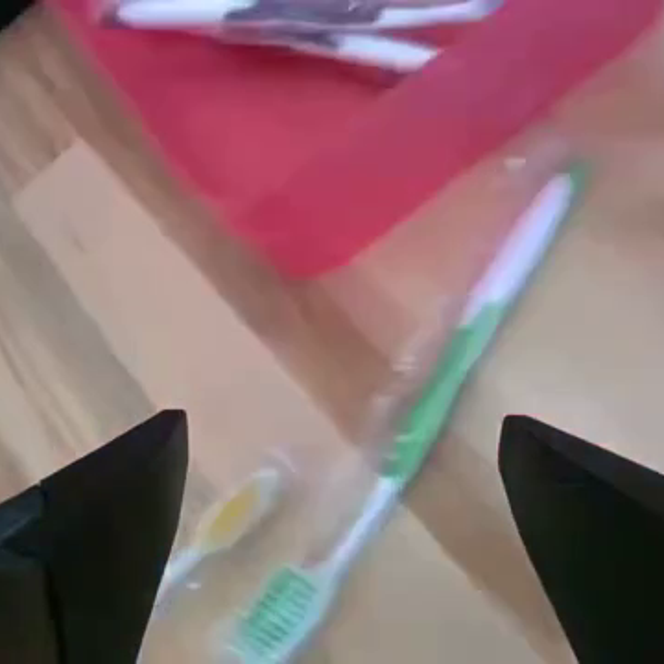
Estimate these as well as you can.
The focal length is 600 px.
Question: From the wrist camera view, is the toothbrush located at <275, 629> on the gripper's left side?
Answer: Yes.

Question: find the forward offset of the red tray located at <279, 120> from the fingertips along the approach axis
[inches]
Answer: 6

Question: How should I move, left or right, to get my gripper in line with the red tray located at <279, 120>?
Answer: left

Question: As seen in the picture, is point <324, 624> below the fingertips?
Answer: Yes.

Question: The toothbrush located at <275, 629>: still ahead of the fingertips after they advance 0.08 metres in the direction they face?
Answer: No.

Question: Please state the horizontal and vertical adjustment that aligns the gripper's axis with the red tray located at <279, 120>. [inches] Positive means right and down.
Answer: [-1, -2]

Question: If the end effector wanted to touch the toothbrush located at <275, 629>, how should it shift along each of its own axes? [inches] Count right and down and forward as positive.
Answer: [-1, 3, 1]

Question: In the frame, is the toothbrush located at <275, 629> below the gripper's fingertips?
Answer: Yes.

